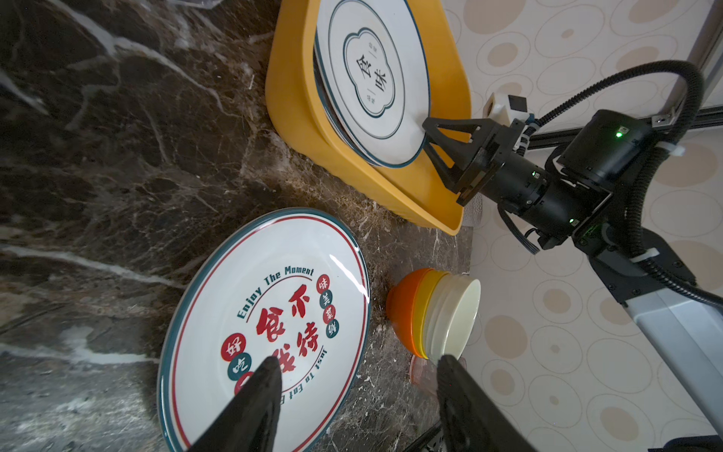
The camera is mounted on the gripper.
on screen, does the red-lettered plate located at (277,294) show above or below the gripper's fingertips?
Above
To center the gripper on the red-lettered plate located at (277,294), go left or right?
Left
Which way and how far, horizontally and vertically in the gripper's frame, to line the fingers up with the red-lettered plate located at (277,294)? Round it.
6cm left, then 5cm down
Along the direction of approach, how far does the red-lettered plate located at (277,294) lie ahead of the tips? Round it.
10cm
